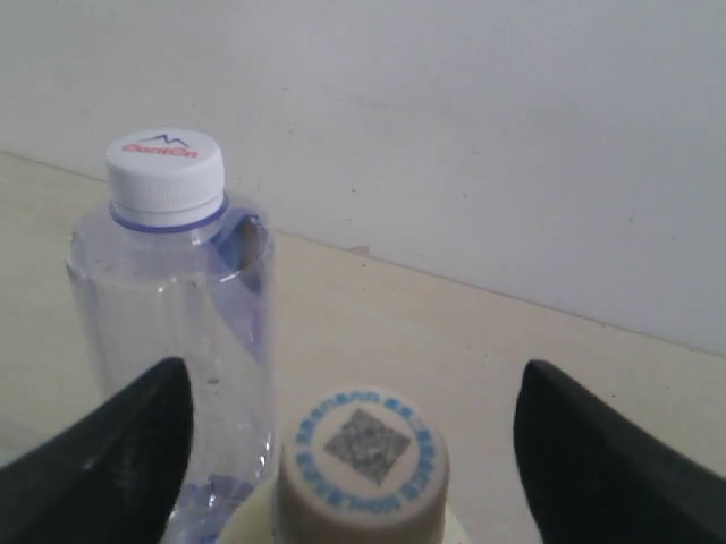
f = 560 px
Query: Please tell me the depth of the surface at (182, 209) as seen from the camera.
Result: 15.6 cm
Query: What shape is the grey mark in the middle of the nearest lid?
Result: It is a diamond shape.
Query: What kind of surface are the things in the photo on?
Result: A plain beige surface
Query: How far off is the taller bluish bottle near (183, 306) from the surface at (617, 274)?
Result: 36.2 cm
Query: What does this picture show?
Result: A clear, bluish bottle with a white cap stands near a second item with a pale, patterned round top, with dark gripper fingers on either side and a pale wall behind.
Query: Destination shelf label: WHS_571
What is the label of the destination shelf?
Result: WHS_571
